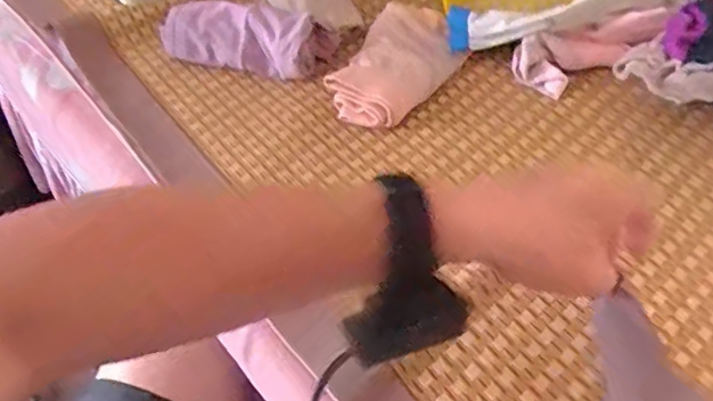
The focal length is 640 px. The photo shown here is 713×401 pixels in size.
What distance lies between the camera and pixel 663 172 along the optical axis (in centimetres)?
55.1

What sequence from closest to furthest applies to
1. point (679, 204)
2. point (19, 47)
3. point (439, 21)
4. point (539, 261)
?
point (539, 261)
point (679, 204)
point (439, 21)
point (19, 47)

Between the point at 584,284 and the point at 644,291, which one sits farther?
the point at 644,291

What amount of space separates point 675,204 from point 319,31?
369mm

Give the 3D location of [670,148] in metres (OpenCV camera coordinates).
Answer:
(0.281, -0.047, 0.571)

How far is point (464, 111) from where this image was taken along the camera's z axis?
24.44 inches

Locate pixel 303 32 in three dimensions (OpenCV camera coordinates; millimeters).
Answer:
(-53, -167, 631)

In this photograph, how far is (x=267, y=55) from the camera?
67.5 cm

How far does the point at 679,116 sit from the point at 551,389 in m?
0.314

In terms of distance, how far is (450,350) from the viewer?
460 millimetres

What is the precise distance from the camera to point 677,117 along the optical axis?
0.598 meters

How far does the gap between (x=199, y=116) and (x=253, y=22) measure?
112mm

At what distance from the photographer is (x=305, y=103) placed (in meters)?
0.648

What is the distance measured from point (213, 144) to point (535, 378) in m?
0.376

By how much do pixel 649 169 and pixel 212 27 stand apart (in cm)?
45.4

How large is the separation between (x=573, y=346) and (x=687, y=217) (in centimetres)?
16.2

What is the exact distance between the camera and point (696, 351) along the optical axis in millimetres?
448

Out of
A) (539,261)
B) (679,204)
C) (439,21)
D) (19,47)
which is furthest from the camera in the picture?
(19,47)

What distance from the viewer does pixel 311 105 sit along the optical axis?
0.639m

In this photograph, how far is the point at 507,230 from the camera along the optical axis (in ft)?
1.135

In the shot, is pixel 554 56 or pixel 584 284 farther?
pixel 554 56

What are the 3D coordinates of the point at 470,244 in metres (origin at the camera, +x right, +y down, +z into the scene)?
(0.061, 0.023, 0.340)

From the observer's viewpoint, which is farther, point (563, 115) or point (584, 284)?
point (563, 115)
